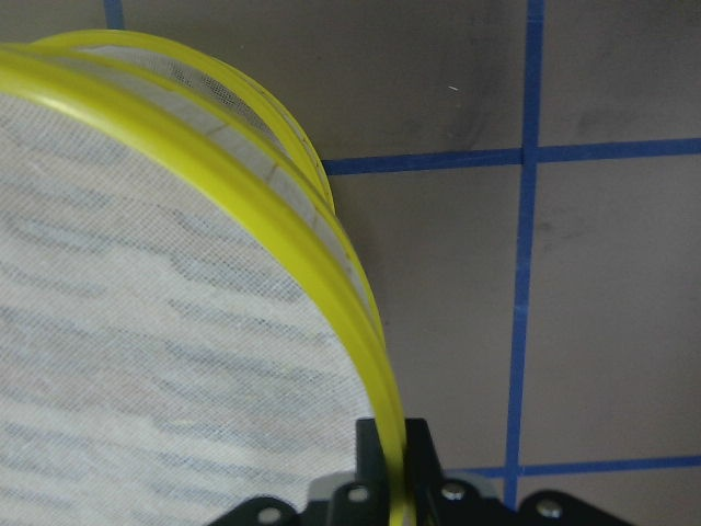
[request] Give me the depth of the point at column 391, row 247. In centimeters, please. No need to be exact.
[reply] 33 centimeters
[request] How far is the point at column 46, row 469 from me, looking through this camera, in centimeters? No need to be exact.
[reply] 17 centimeters
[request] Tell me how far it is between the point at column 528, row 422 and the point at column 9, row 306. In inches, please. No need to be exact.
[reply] 13 inches
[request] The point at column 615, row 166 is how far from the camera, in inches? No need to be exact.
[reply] 12 inches
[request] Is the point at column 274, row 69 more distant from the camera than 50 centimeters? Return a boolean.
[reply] false
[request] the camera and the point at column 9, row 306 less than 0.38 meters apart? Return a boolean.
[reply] true
